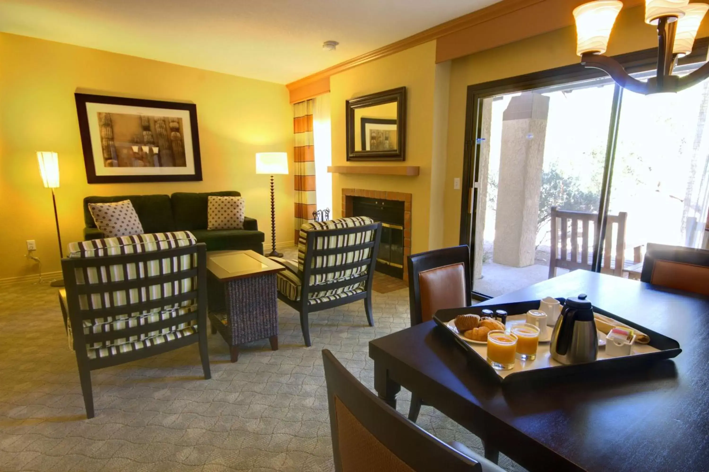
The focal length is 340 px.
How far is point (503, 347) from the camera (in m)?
0.946
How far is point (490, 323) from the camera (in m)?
1.123
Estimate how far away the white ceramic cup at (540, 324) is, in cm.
113.4
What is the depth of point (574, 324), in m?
0.949
